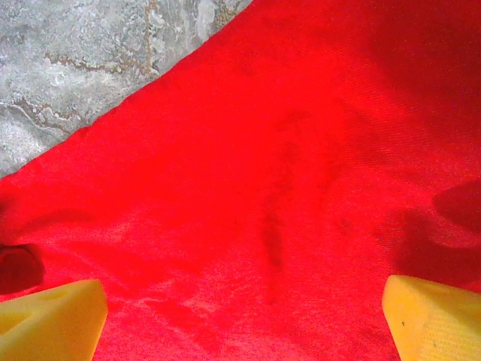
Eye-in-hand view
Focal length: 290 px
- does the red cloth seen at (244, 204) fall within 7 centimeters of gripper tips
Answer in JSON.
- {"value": true}
